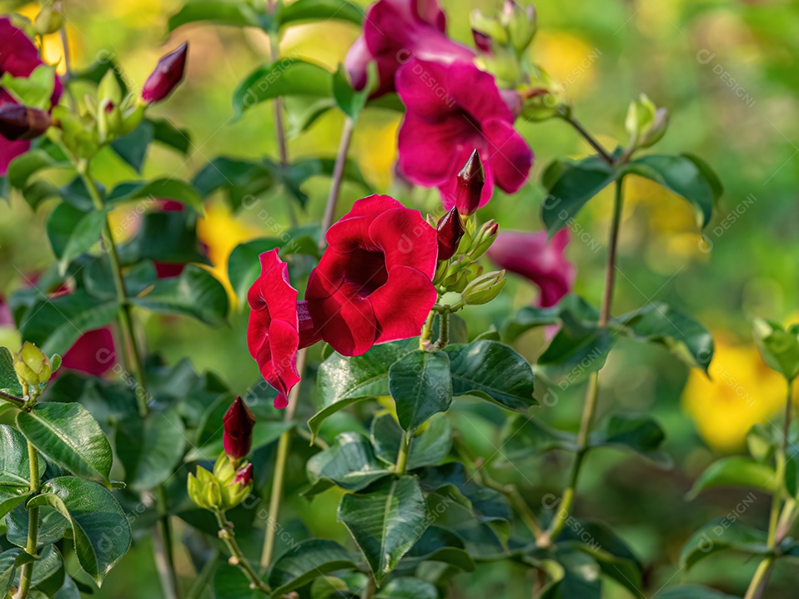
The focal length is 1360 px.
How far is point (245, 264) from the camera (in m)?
0.71
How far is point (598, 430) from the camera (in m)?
0.79
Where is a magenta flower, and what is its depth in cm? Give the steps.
Position in the image: (457, 128)
Opposite edges: (403, 67), (515, 191)
Apparent size = √((515 − 403)² + (191 − 67)²) = 167 px
True size ≈ 8.2 cm
Distance from the camera = focal length × true size ÷ apparent size = 1360 × 8.2 ÷ 167 = 66.8 cm
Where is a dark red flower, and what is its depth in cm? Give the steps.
Position in the image: (374, 275)
Opposite edges: (341, 353), (403, 205)
Apparent size = √((403 − 341)² + (353 − 205)²) = 160 px
True size ≈ 6.4 cm
Distance from the camera = focal length × true size ÷ apparent size = 1360 × 6.4 ÷ 160 = 54.4 cm
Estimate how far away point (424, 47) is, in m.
0.73
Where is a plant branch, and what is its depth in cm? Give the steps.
Position in the image: (594, 383)
Opposite edges: (548, 545), (620, 178)
Apparent size = √((620 − 548)² + (545 − 178)²) = 374 px
True size ≈ 20.8 cm
Distance from the camera = focal length × true size ÷ apparent size = 1360 × 20.8 ÷ 374 = 75.6 cm
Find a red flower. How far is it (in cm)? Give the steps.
Position in the image: (278, 326)
Opposite edges: (270, 250), (283, 407)
Apparent size = √((283 − 270)² + (407 − 250)²) = 158 px
True size ≈ 6.4 cm
Distance from the camera = focal length × true size ÷ apparent size = 1360 × 6.4 ÷ 158 = 55.1 cm
